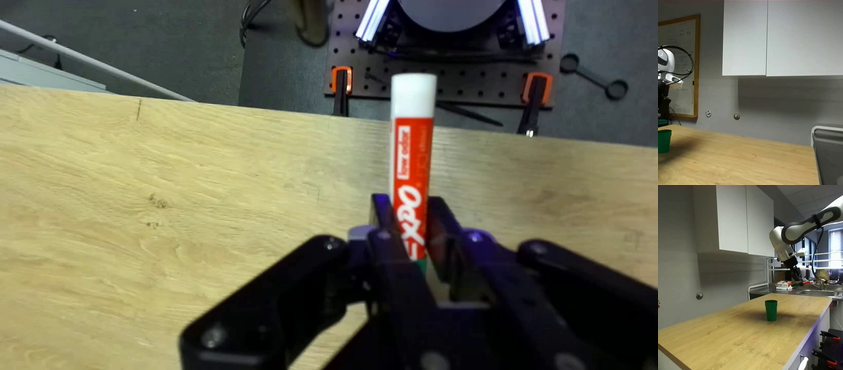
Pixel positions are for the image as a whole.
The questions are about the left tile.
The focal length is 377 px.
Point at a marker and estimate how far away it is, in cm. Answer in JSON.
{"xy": [412, 158], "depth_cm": 15.6}
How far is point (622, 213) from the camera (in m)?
0.314
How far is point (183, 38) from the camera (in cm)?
126.0
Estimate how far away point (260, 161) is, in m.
0.389
